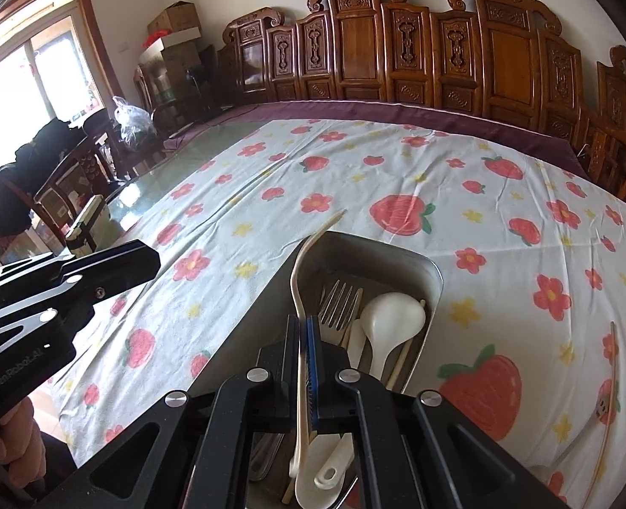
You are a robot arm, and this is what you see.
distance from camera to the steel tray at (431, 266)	18.0cm
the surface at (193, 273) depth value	29.7cm
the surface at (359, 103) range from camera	99.9cm
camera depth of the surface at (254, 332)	19.0cm
